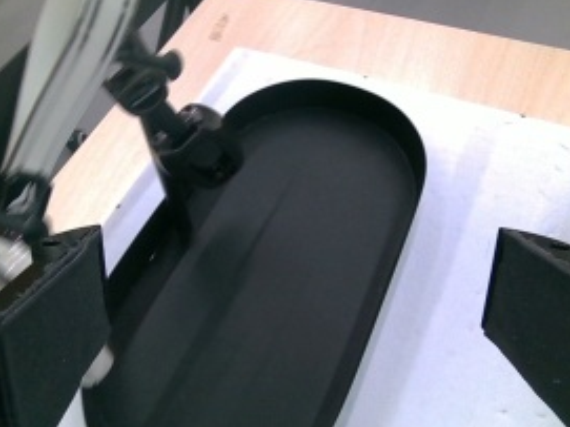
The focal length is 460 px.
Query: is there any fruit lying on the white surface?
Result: no
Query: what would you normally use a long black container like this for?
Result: it's normally used for holding or carrying things.
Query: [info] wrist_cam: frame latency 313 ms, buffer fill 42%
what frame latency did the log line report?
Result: the frame latency was 313 ms.
Query: Range to point 371,165? Use millimetres.
Result: about 350 mm
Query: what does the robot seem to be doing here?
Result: maybe reaching into a tray
